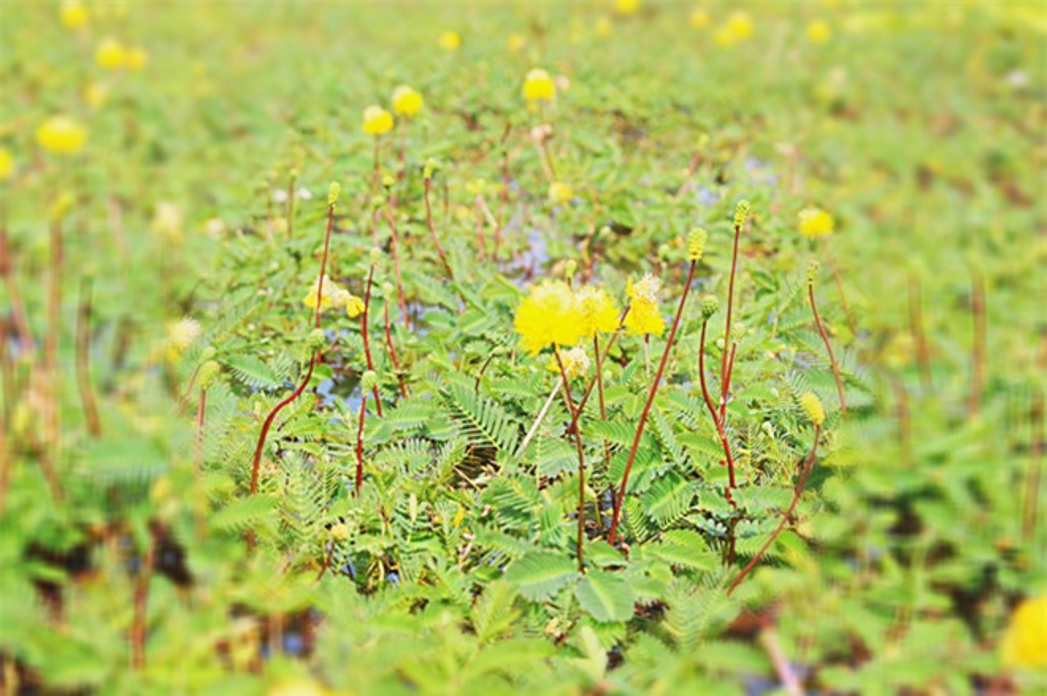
camera depth of the thin stalk at (649, 405) ... 63cm.
the yellow flower ball at (549, 317) - width ... 3cm.
viewer distance to the yellow flower ball at (549, 317) ... 63cm.
